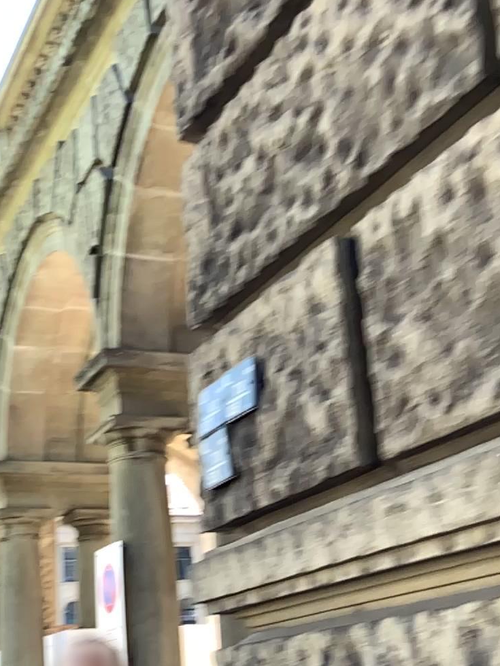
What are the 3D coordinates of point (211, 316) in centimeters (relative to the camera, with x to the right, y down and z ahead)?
(-9, -4, 259)

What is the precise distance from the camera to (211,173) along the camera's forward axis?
2.58m

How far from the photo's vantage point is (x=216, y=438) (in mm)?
2412

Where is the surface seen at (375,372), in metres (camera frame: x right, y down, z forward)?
(0.22, 0.07, 1.92)

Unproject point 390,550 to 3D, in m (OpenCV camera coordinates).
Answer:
(0.23, 0.36, 1.79)

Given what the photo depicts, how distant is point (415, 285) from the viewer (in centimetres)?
183

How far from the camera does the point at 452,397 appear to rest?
170 centimetres

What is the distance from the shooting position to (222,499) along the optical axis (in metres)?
2.37

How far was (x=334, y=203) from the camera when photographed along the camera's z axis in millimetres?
2101

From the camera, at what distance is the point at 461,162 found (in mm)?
1731

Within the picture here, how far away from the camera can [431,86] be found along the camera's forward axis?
1.84m

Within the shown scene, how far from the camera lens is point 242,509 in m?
2.28
